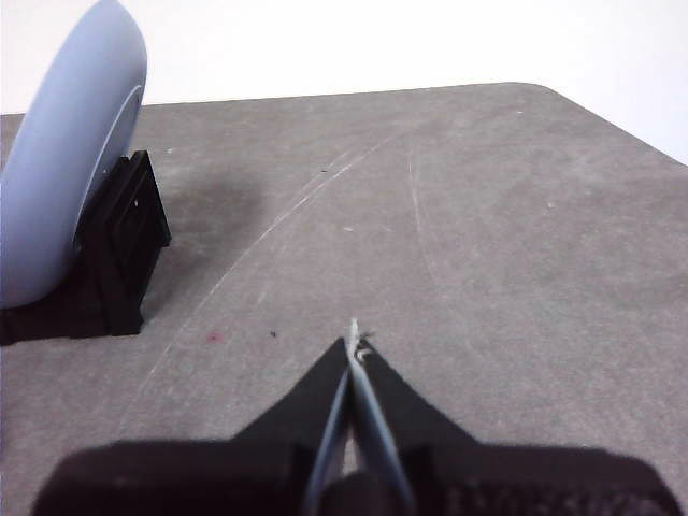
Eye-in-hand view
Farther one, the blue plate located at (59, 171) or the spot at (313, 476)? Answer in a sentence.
The blue plate located at (59, 171) is farther.
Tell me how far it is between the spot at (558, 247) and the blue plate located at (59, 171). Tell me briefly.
Looks like 13.1 in.
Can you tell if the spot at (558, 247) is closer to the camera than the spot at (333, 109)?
Yep
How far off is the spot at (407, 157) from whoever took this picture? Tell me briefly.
21.0 in or so.
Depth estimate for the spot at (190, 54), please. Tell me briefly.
About 26.9 in.
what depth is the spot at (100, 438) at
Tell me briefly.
Maybe 9.6 in.
